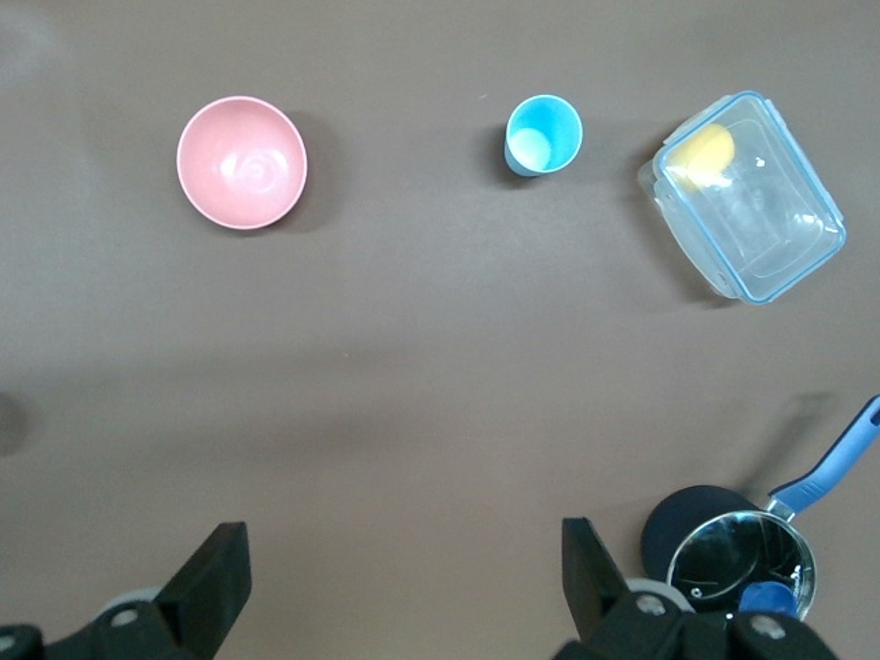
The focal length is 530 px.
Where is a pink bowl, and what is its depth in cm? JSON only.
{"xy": [241, 160], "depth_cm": 59.2}
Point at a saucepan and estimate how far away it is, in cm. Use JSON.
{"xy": [736, 557], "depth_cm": 62.6}
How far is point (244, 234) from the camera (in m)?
0.611
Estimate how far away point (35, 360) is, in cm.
61.8
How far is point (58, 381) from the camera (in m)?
0.622
